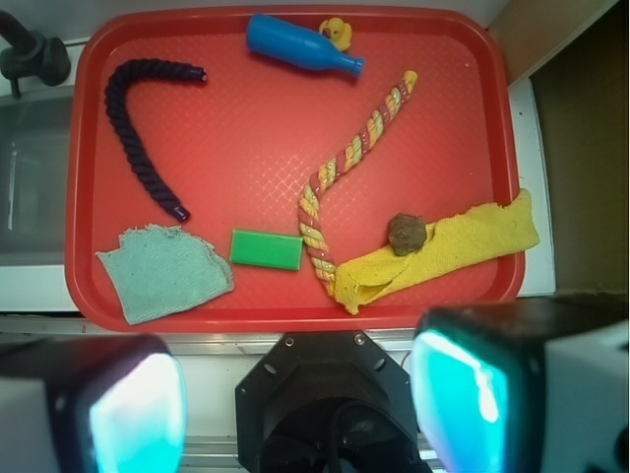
What depth does the camera see the surface at 101,44 at?
(A) 287 millimetres (B) 422 millimetres (C) 195 millimetres (D) 132 millimetres
A
What's the depth to the surface at 209,161?
(A) 292 millimetres (B) 1382 millimetres (C) 635 millimetres (D) 3009 millimetres
A
From where this photo was taken, how far away is the surface at 583,24?
(A) 582 millimetres (B) 204 millimetres (C) 344 millimetres (D) 983 millimetres
B
What's the distance to the surface at 198,71 from the camera position?
(A) 140 millimetres (B) 578 millimetres (C) 284 millimetres
C
